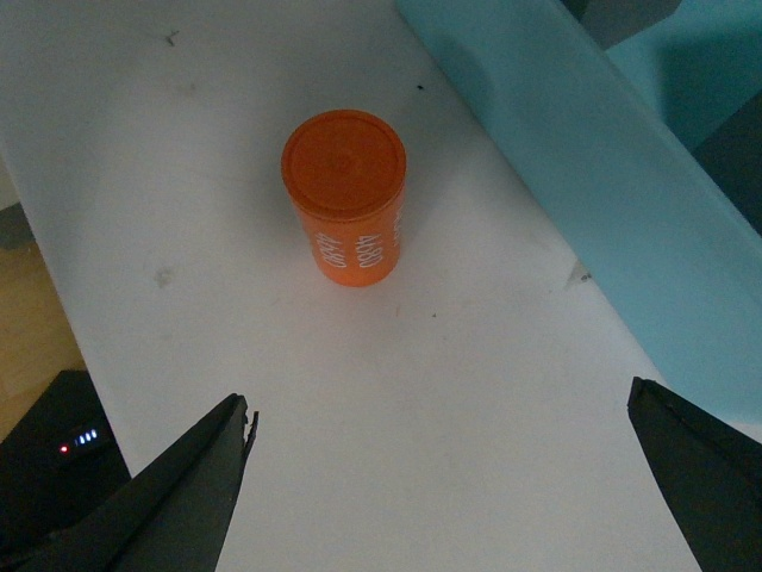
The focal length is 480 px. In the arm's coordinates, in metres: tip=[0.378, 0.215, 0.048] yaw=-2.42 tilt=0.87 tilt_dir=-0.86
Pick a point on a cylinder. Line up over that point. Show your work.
Cylinder: at (348, 197)
Going straight down, the gripper lands at: (391, 434)
Offset right in the image ≈ -0.020 m
Offset up in the image ≈ 0.074 m
Image right, in the arm's axes = (cos(yaw), sin(yaw)) = (cos(-2.42), sin(-2.42)) = (-0.751, -0.661)
Image up, in the arm's axes = (-sin(yaw), cos(yaw)) = (0.661, -0.751)
Move = offset right × image right + offset up × image up = -0.020 × (-0.751, -0.661) + 0.074 × (0.661, -0.751) = (0.064, -0.042) m
Target = tip + move = (0.378, 0.215) + (0.064, -0.042) = (0.442, 0.173) m
Distance to move = √(0.064² + (-0.042)²) = 0.077 m
Already lined up (within 0.02 m)? 0.077 ≥ 0.02, so no
